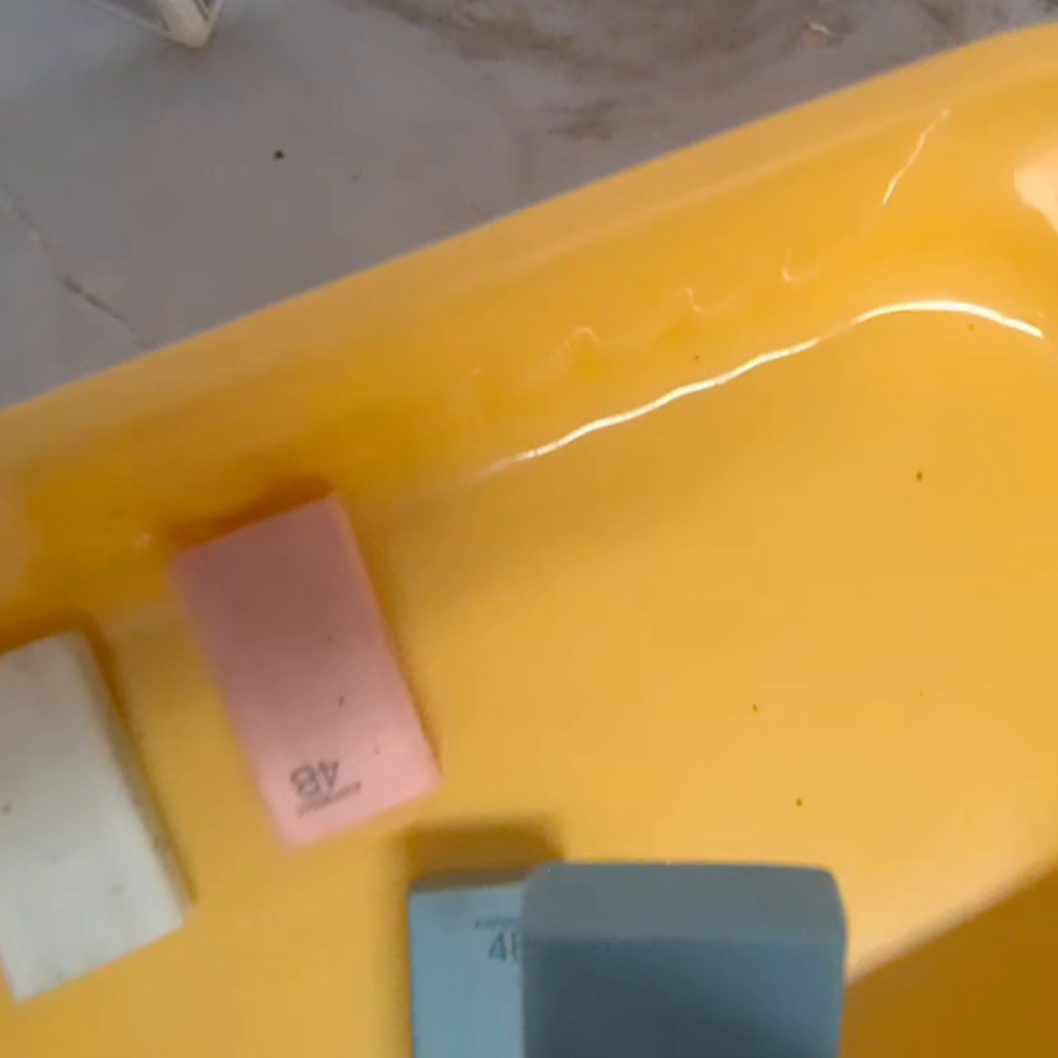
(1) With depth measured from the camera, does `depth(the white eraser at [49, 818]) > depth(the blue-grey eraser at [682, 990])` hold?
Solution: Yes
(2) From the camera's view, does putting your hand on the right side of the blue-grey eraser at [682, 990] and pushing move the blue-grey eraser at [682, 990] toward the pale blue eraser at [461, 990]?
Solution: Yes
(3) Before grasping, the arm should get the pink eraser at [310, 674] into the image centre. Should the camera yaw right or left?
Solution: Left
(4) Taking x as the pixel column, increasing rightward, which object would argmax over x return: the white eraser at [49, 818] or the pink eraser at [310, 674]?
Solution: The pink eraser
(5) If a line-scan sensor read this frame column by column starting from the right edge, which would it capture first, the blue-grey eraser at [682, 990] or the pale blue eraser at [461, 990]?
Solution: The blue-grey eraser
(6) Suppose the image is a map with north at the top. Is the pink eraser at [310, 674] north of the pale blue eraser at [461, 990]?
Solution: Yes
